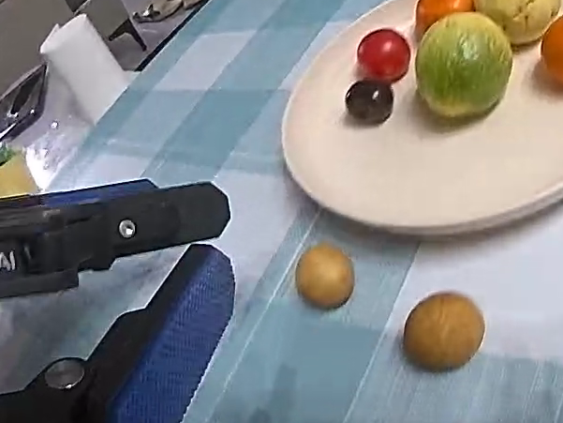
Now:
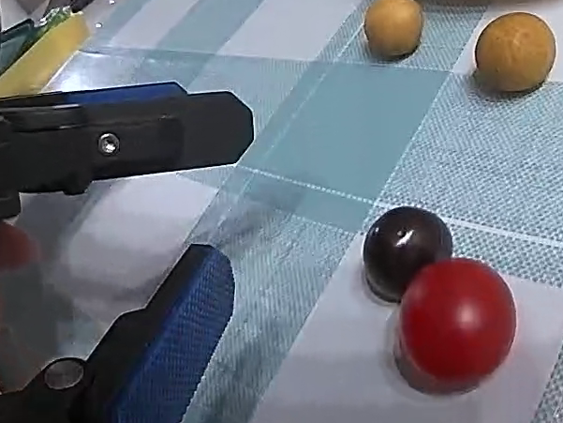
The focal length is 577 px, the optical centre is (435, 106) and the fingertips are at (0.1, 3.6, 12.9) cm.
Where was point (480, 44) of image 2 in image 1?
[408, 327]
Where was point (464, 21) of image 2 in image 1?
[395, 267]
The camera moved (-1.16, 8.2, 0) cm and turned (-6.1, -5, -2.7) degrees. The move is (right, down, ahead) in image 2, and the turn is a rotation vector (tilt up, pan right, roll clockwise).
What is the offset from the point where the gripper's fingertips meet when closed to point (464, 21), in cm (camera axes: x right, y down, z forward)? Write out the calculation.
Same point in image 1: (395, 267)
Lens distortion: small
Corrected for the turn = (395, 267) rotated by (6.1, 5, 2.7) degrees = (440, 201)
Parallax in y = 201 - 21 = 180 px
Pixels from centre = 201 - 106 = 95 px
Depth = (focal length · move down - pixels from centre · move ahead) / parallax = (577 · 8.2 - 95 · 0) / 180 = (4731.4 - 0) / 180 = 4731.4 / 180 = 26.3 cm
Right of the camera = (x - centre x) · depth / focal length = (464 - 435) · 26.3 / 577 = 1.3 cm
Down from the camera = (y - centre y) · depth / focal length = (21 - 106) · 26.3 / 577 = -3.9 cm
Offset = (right, down, depth) - fingertips = (1.3, -3.9, 26.3) - (0.1, 3.6, 12.9) = (1.2, -7.5, 13.4) cm
Between the fingers? no
